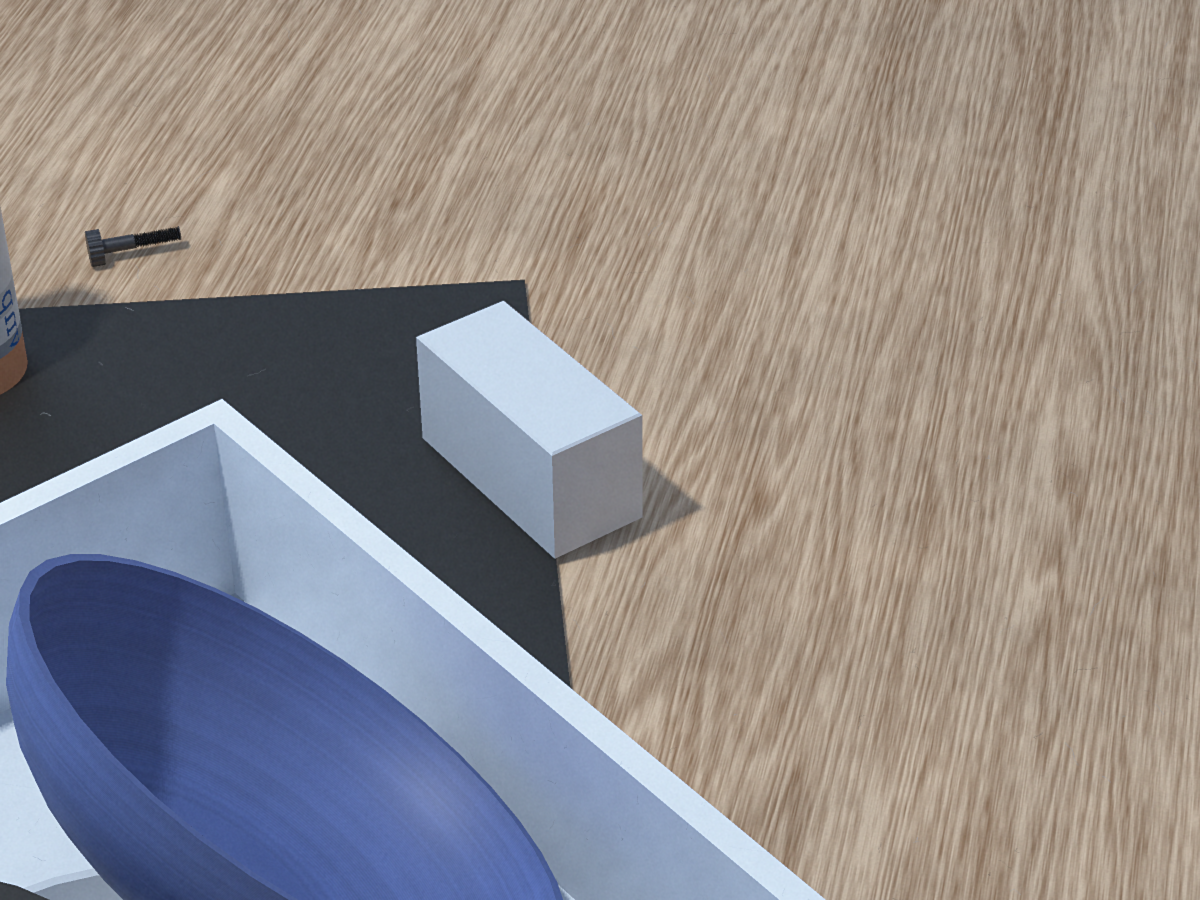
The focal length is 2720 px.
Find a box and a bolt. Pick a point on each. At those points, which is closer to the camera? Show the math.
Box: pixel (531, 428), depth ≈ 91.3 cm
Bolt: pixel (125, 242), depth ≈ 107.5 cm
Comparison: 91.3 < 107.5
Closer: box
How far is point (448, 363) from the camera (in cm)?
94.3
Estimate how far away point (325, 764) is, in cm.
79.9
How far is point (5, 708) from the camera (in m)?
0.871
